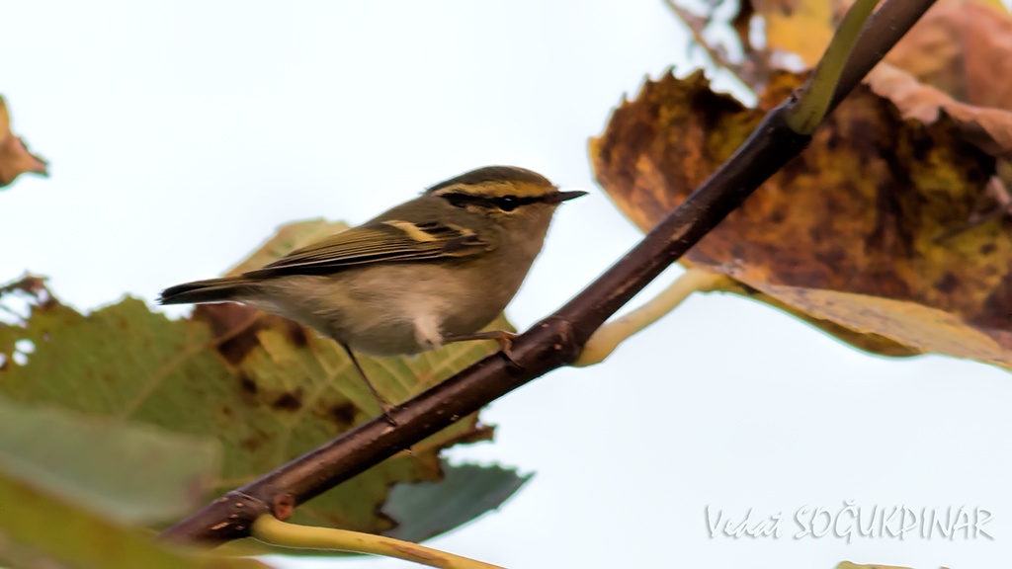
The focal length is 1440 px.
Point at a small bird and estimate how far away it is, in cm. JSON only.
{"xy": [408, 270], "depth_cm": 29.9}
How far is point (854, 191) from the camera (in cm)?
26.5
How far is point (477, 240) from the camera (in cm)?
30.2
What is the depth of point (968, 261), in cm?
25.7
